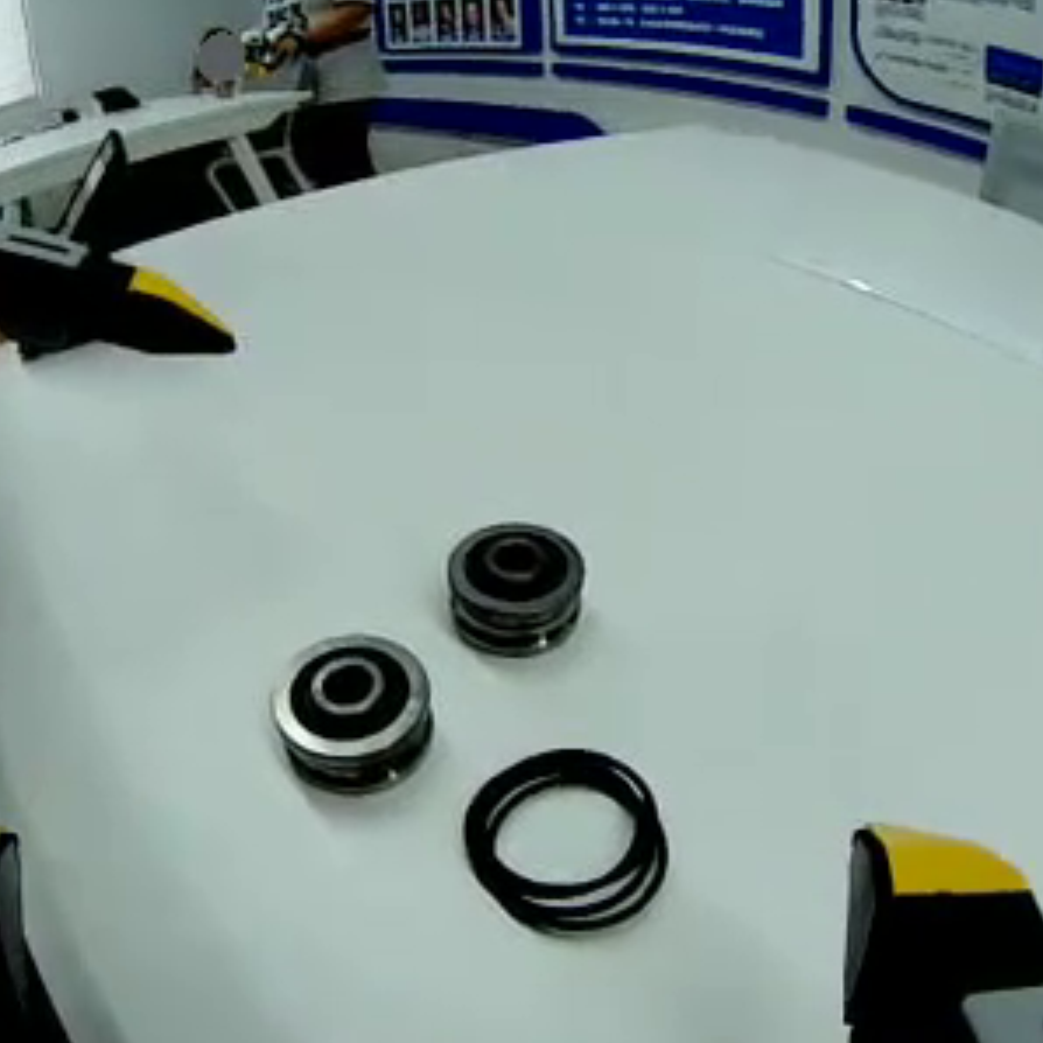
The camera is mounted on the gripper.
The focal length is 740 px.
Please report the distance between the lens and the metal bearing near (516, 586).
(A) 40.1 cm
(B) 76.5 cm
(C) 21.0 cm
C
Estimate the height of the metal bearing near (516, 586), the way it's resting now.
2.1 cm
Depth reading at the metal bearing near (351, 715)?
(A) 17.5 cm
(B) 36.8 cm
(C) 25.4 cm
A
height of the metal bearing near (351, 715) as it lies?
2.1 cm
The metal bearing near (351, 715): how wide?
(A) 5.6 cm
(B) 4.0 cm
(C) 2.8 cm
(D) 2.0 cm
B
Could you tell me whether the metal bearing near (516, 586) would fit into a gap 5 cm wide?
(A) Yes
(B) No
A
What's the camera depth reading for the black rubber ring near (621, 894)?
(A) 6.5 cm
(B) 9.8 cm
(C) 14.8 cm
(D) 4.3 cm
C
